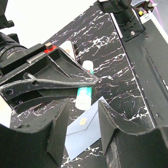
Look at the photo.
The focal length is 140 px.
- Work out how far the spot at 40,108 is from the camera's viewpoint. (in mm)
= 649
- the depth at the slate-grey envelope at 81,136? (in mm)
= 465
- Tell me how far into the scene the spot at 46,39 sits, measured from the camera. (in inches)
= 33.7
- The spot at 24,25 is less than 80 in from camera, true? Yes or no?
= Yes.
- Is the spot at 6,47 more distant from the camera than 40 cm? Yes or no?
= No.
